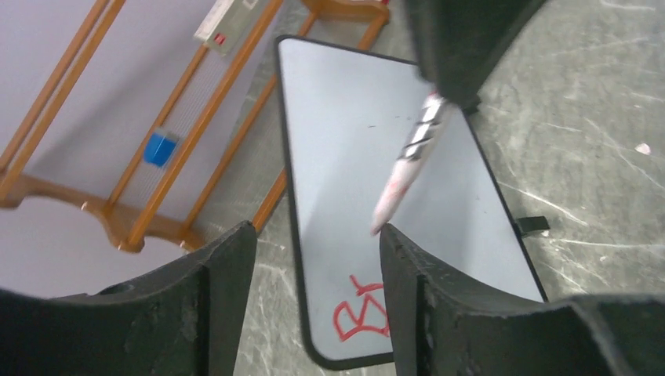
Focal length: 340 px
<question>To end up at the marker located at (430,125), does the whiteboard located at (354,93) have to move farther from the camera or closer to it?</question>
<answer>closer</answer>
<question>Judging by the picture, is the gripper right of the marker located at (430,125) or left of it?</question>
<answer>left</answer>
